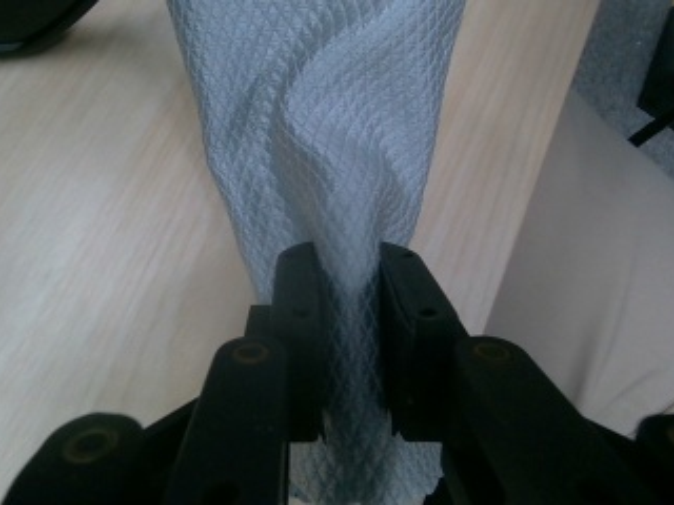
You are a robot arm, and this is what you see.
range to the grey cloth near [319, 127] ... 87 mm.
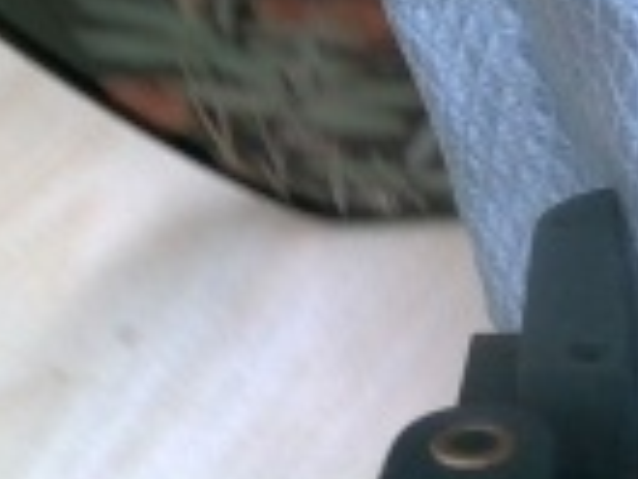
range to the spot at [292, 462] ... 219 mm.
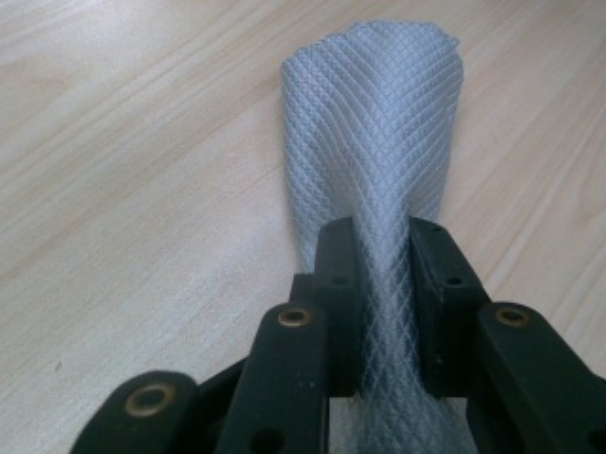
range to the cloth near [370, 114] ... 99 mm.
